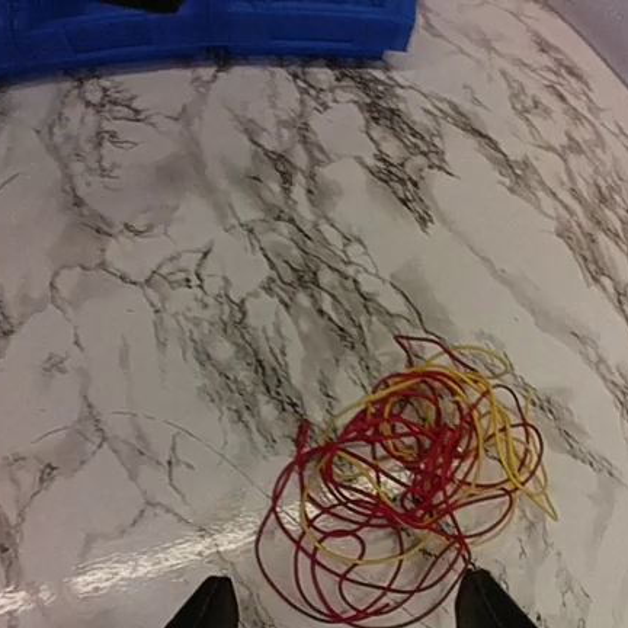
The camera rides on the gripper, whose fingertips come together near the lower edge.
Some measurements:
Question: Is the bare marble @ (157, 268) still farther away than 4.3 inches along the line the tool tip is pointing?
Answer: Yes

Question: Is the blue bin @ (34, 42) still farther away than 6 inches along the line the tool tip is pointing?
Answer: Yes

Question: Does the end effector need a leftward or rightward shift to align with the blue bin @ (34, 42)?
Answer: Looks like left.

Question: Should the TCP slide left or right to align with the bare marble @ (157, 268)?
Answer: That's left.

